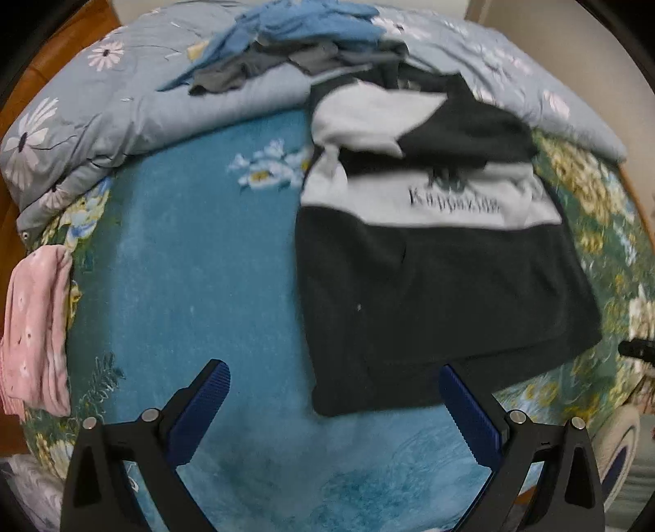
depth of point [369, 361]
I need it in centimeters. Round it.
21
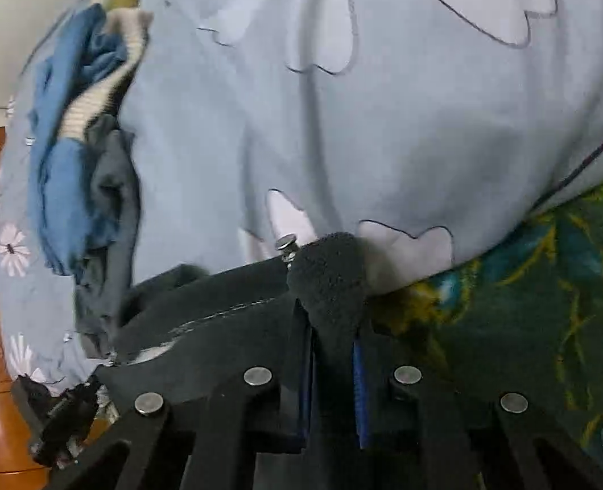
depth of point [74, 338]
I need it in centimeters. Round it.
56
